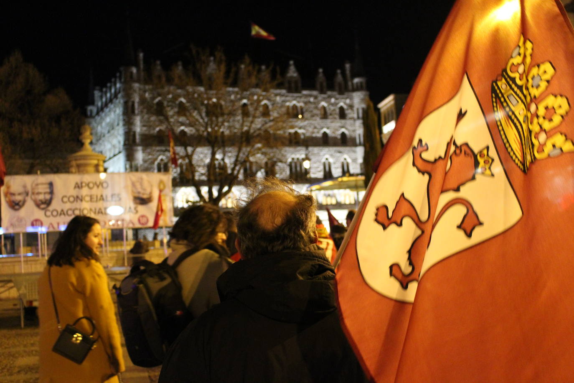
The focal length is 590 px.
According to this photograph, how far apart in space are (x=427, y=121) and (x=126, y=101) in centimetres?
5694

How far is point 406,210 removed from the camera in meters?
1.55

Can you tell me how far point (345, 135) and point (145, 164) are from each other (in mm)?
22316

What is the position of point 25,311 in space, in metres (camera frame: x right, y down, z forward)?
(-4.73, 2.17, 10.69)

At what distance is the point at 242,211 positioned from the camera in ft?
6.34

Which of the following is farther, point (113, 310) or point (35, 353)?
point (35, 353)

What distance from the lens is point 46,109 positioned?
1112 inches

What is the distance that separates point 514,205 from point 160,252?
1871 cm

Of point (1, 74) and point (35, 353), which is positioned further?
point (1, 74)

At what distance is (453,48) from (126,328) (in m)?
2.17

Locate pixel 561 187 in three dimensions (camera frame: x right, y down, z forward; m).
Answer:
(0.61, -0.01, 1.31)

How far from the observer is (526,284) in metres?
1.31

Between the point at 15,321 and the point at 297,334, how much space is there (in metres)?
10.8

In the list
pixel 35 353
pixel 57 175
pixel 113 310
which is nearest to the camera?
pixel 113 310

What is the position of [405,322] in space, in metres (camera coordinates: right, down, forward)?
(0.30, 0.33, 1.49)

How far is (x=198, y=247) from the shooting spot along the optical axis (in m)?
3.25

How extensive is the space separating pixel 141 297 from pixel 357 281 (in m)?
1.65

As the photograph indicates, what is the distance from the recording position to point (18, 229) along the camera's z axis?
12.1m

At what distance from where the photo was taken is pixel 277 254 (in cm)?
179

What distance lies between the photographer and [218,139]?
96.6ft

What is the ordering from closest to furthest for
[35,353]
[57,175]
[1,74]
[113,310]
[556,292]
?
[556,292]
[113,310]
[35,353]
[57,175]
[1,74]

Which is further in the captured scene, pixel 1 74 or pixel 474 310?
pixel 1 74

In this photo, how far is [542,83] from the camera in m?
1.40
